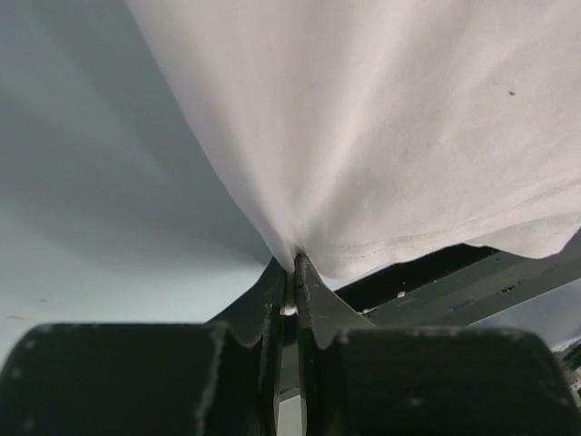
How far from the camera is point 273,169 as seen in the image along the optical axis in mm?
127

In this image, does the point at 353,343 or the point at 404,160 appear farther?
the point at 404,160

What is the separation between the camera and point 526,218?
17.4cm

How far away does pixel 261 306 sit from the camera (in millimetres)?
91

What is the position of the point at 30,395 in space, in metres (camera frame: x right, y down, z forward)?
(-0.023, 0.015, 0.031)

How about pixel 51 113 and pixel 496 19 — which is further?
pixel 496 19

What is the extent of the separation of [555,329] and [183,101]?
49.2 cm

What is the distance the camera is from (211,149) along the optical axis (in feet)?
0.362

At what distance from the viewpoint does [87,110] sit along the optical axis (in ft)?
0.266

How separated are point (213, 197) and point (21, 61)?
5.8 centimetres

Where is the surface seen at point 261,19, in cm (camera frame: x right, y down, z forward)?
(-0.8, -5.2, 9.1)

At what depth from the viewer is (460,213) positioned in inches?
6.30

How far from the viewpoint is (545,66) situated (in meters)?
0.126

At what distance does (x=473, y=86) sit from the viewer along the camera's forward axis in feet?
0.408

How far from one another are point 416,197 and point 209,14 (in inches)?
4.24

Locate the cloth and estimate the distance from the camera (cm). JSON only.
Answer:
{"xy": [381, 137], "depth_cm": 13.1}

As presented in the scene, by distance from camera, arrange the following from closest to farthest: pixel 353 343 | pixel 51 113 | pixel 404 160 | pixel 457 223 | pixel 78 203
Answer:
pixel 353 343, pixel 51 113, pixel 78 203, pixel 404 160, pixel 457 223

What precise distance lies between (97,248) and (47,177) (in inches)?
1.27
